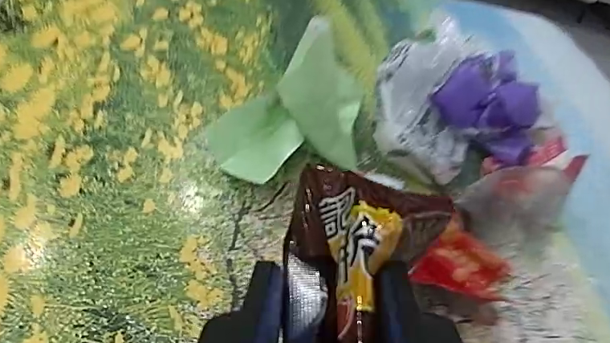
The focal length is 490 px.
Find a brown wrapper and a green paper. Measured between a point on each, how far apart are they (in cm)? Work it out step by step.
Brown wrapper: pixel (353, 222), depth ≈ 12.0 cm
Green paper: pixel (250, 139), depth ≈ 25.5 cm
Difference in the image plane ≈ 5.2 cm
Depth difference = 25.5 − 12.0 = 13.5 cm
Straight-line distance = √(difference in the image plane² + depth difference²) = √(5.2² + 13.5²) = 14.5 cm
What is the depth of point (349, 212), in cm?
12.4
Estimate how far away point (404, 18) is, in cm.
44.4
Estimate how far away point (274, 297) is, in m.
0.10
